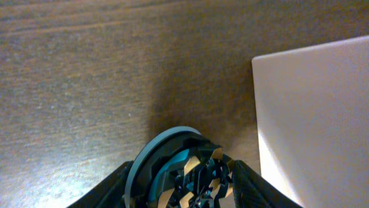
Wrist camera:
Of the two, the container @ (x=311, y=116) and the spot at pixel (x=81, y=101), the one nearest the camera is the container @ (x=311, y=116).
The z-distance from the camera to the spot at pixel (x=301, y=62) is 0.07 m.
The spot at pixel (x=257, y=34) has a depth from the camera of 0.11 m.
The spot at pixel (x=2, y=73) appears at a camera distance of 0.10 m.
The spot at pixel (x=2, y=73) and the container @ (x=311, y=116) sit about 0.15 m from each other.
